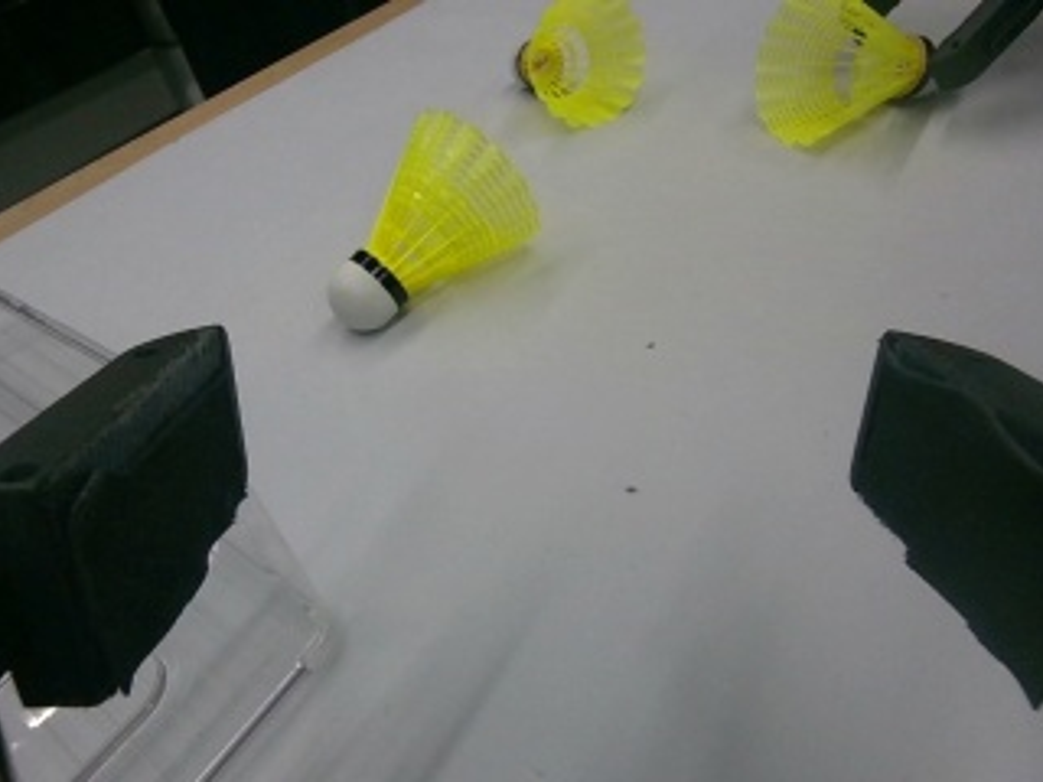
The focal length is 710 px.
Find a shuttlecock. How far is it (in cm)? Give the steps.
Position in the image: (581, 57)
Endpoints: (516, 63), (643, 63)
Size in the image = 643 - 516 = 127 px
True size: about 6.6 cm
Depth = focal length * true size / size in the image = 710 * 6.6 / 127 = 36.9 cm
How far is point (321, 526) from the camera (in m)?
0.21
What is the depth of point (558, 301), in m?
0.27
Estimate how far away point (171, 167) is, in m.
0.42
